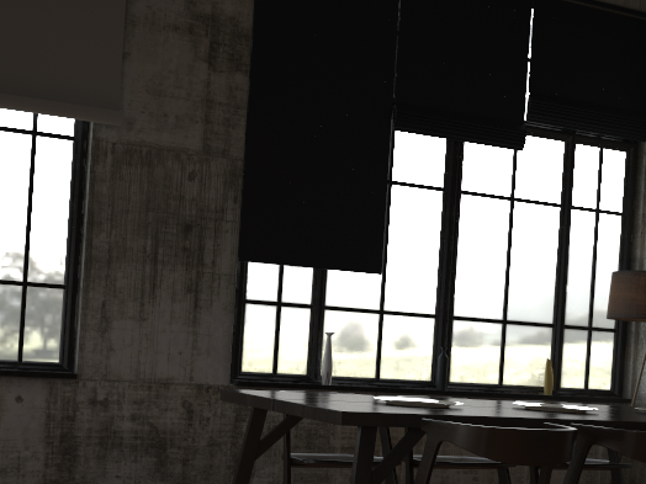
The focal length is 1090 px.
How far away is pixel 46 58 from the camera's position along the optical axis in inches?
294

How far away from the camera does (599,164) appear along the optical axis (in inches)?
383

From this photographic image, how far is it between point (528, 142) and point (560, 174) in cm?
42

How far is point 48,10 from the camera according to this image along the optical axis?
7498mm

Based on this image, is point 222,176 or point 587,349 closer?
point 222,176

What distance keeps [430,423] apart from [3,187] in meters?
3.70

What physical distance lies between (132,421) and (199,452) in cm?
56

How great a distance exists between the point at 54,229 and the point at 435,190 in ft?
10.2

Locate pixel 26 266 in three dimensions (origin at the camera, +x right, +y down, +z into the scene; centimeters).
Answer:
(-203, 17, 745)

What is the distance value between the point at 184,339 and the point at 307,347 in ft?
3.43

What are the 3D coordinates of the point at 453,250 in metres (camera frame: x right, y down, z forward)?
(1.06, 0.08, 8.98)

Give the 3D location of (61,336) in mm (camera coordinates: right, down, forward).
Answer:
(-1824, 660, 7535)

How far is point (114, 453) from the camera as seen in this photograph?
297 inches

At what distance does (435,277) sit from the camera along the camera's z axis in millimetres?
8932

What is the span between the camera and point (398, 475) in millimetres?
8561

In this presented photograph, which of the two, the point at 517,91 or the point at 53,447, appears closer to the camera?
the point at 53,447

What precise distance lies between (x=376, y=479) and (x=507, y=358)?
4058 mm

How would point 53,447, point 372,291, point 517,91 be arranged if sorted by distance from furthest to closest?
point 517,91 → point 372,291 → point 53,447

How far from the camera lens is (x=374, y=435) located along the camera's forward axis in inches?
212

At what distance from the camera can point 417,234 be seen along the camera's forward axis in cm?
887

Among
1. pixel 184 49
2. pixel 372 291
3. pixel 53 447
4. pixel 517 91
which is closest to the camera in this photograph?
pixel 53 447

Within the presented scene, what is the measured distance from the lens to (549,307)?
30.9 ft
